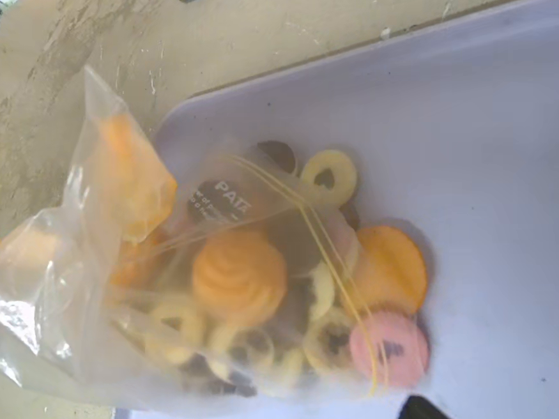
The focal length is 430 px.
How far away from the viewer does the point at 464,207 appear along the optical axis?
210 millimetres

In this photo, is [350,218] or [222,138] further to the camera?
[222,138]

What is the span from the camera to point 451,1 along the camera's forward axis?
0.235m

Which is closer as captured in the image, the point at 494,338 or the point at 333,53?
the point at 494,338

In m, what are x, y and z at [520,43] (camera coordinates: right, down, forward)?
(0.101, -0.068, 0.212)

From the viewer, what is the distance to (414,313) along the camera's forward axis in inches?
8.14

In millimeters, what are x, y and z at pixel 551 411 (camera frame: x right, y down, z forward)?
(93, 66, 184)

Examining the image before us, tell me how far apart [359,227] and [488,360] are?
0.233 feet

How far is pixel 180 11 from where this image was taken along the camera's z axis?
35.2 cm

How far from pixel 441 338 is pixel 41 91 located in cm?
47.5

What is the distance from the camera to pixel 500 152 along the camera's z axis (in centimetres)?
20.8

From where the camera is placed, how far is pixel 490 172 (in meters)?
0.208

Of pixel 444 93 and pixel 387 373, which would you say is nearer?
pixel 387 373

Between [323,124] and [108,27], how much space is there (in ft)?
0.948

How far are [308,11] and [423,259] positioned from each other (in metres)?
0.160

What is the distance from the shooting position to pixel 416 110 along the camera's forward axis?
0.229m

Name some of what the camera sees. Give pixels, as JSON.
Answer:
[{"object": "cookies", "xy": [276, 299]}]

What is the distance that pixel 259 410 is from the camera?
0.783 feet
